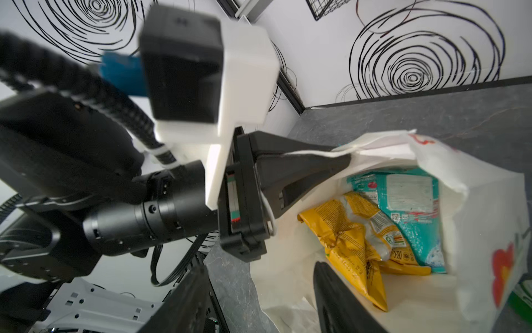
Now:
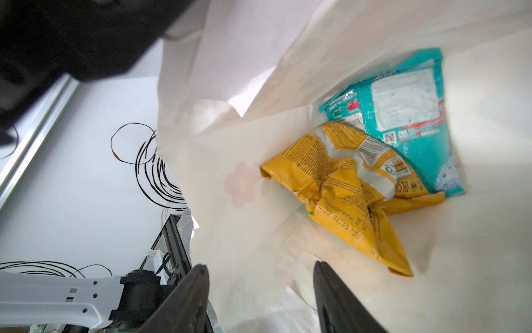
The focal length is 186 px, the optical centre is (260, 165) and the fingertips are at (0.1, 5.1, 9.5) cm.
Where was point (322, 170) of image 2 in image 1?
[340, 227]
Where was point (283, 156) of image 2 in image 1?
[315, 211]
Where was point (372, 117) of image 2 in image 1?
[384, 198]
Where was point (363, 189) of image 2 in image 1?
[366, 247]
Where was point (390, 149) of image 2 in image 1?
[393, 224]
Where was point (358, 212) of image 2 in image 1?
[359, 262]
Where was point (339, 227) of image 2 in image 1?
[344, 268]
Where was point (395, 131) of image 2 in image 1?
[400, 213]
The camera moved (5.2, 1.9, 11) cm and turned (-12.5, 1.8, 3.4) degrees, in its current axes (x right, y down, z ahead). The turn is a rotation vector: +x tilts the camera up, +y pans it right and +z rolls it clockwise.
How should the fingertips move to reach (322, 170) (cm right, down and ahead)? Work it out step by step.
Same point in image 1: (340, 227)
Lens distortion: small, but non-square pixels can throw off triangulation
Estimated depth ≈ 20.6 cm
Right of the camera = (x - centre x) · depth / focal length = (322 - 260) · 20.6 / 186 = 6.9 cm
Down from the camera = (y - centre y) · depth / focal length = (170 - 165) · 20.6 / 186 = 0.6 cm
Offset = (right, down, depth) - fingertips = (6.9, 0.6, 20.6) - (0.1, 5.1, 9.5) = (6.8, -4.5, 11.1) cm
If I closed now, would that point be between the fingertips? no
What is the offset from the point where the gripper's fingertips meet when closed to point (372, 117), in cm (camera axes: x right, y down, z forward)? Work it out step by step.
Same point in image 1: (384, 198)
Lens distortion: small, but non-square pixels can throw off triangulation
Estimated depth ≈ 21.1 cm
Right of the camera ≈ 12.7 cm
Down from the camera ≈ -5.1 cm
Offset = (right, down, depth) - fingertips = (12.7, -5.1, 21.1) - (0.1, 5.1, 9.5) = (12.6, -10.2, 11.6) cm
If I closed now, would that point be between the fingertips? no
